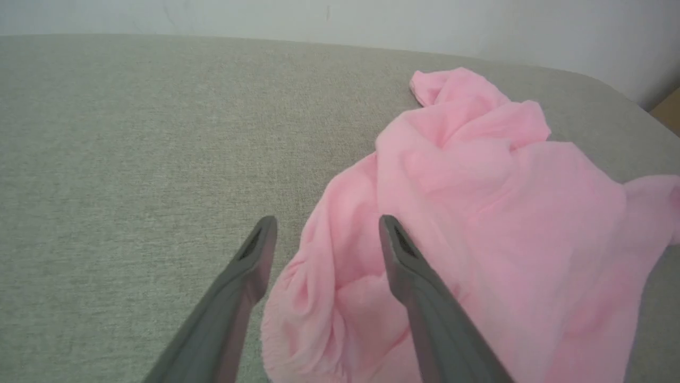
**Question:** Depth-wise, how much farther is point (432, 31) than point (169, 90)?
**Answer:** 29.5 cm

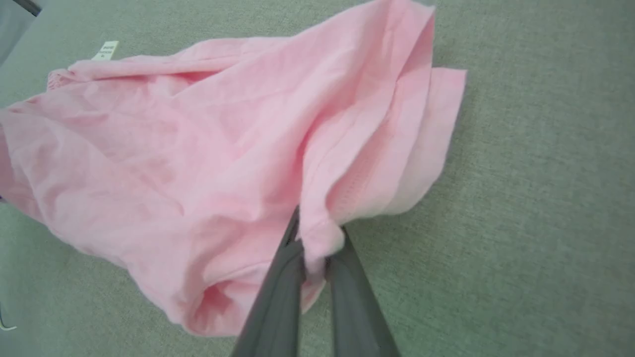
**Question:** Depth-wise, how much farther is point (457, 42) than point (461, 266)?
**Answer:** 4.2 cm

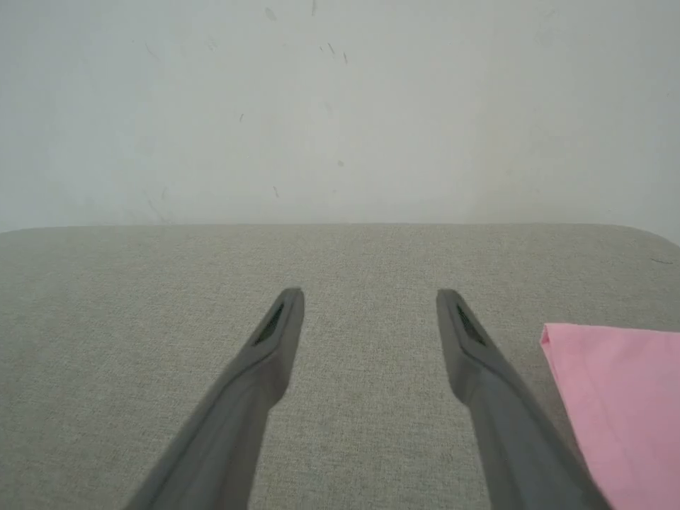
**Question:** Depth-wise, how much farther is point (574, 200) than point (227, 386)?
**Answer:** 46.4 cm

